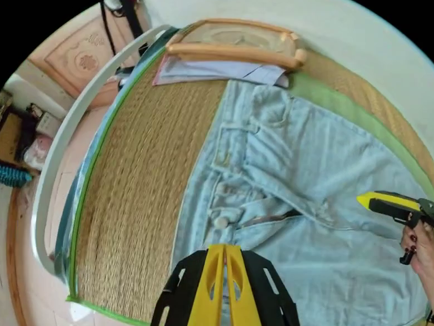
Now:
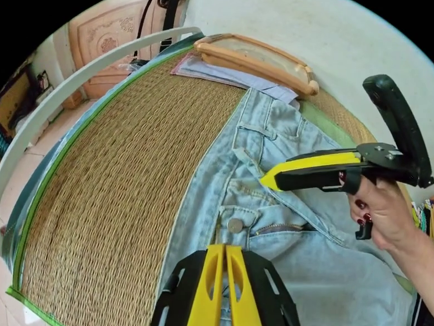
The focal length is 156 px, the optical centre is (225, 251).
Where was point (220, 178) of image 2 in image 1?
[208, 185]
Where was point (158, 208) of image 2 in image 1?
[168, 219]
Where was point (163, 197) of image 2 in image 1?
[170, 210]
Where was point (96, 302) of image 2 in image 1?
[136, 293]
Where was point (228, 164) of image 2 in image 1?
[214, 170]
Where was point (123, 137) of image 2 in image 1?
[128, 164]
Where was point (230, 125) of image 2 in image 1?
[214, 128]
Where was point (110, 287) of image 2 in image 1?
[144, 281]
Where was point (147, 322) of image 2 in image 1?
hidden
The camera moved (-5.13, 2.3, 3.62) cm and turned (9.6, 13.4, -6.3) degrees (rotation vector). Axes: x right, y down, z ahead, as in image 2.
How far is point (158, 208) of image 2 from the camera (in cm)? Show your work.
In image 1: (168, 219)
Lens distortion: too large to triangulate
Depth by eye ≈ 14.8 cm
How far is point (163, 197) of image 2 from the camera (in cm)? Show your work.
In image 1: (170, 210)
Lens distortion: too large to triangulate
Depth by eye ≈ 15.0 cm
